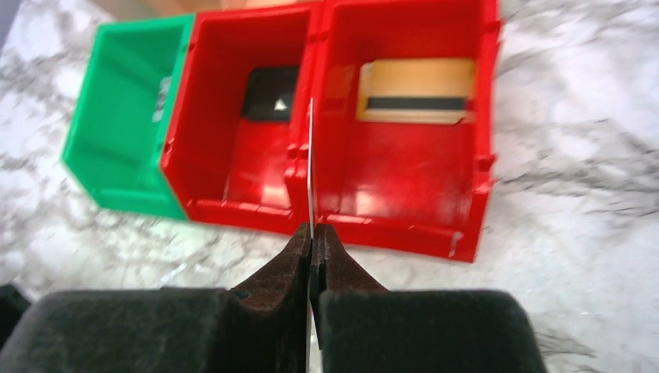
[INFO] viewer distance to point (638, 29): 25.1 cm
[INFO] point (448, 277) z distance from camera: 25.7 cm
[INFO] depth difference (point (36, 169) farther than point (316, 108)): 20.6 cm
[INFO] sensor-to-point (234, 84) distance: 33.0 cm
[INFO] camera range to point (405, 242): 23.8 cm
[INFO] measured depth of point (186, 36): 28.7 cm
